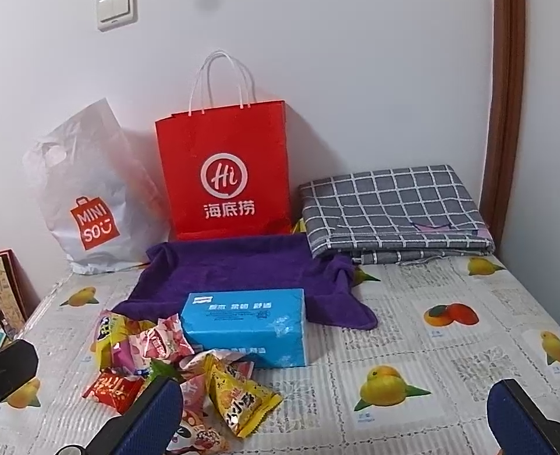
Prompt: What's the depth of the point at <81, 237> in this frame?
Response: approx. 64.2 centimetres

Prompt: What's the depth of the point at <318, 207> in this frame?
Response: approx. 68.7 centimetres

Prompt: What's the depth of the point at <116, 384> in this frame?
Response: approx. 36.6 centimetres

